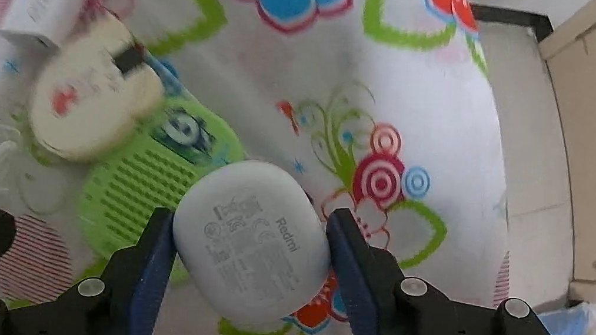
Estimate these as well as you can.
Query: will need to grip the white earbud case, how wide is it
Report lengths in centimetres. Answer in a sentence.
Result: The real width of the white earbud case is roughly 4.3 cm.
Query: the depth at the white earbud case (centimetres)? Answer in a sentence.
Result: From the viewpoint of this photo, the white earbud case is 10.3 cm away.
